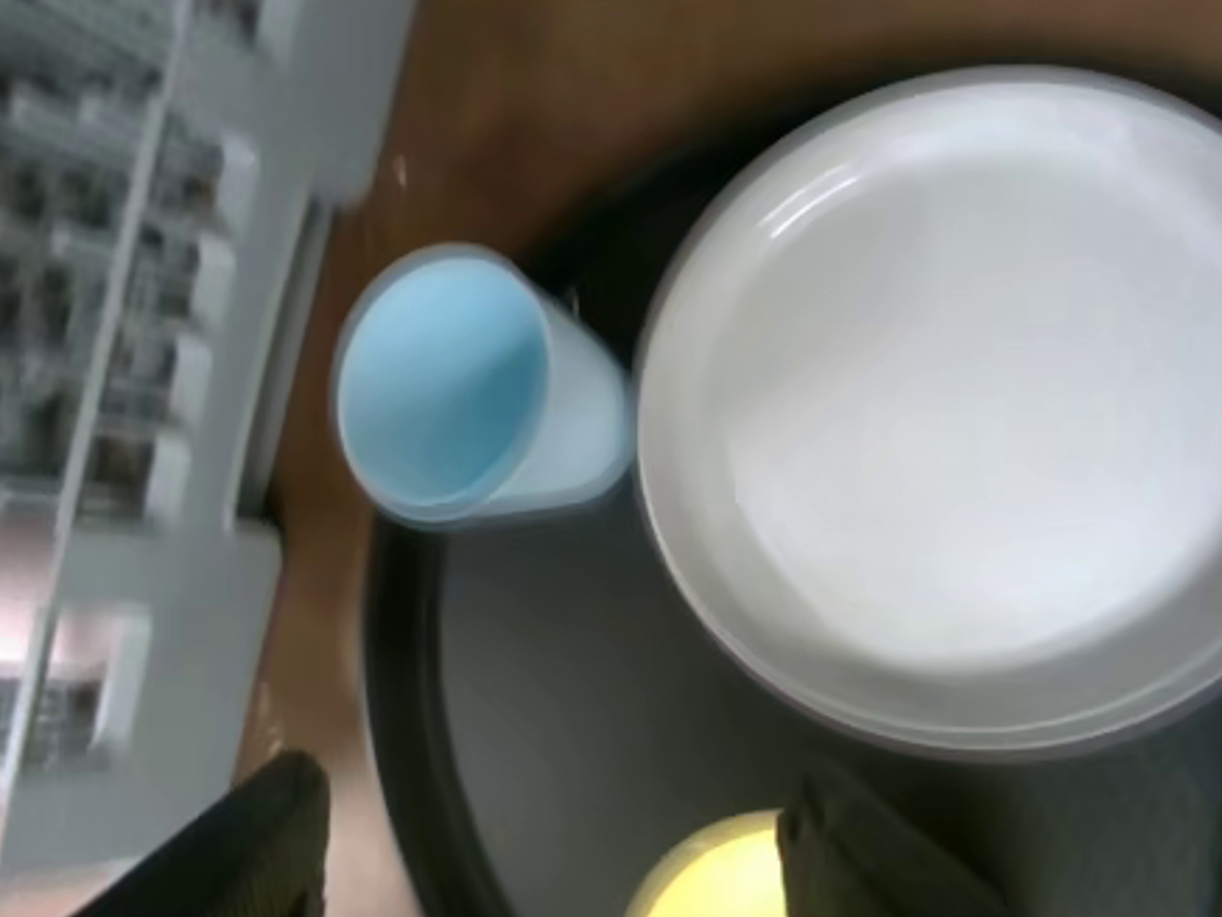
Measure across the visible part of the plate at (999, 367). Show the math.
Real size ≈ 18.8 cm
Opposite edges: (1001, 71), (1001, 750)
Apparent size = 750 - 71 = 679 px
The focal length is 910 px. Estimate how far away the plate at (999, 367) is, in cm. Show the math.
Depth = focal length · real size / apparent size = 910 · 18.8 / 679 = 25.2 cm
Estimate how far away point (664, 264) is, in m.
0.326
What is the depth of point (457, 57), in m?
0.392
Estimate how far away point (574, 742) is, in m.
0.327
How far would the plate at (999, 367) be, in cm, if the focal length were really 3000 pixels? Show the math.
Depth = focal length · real size / apparent size = 3000 · 18.8 / 679 = 83.1 cm
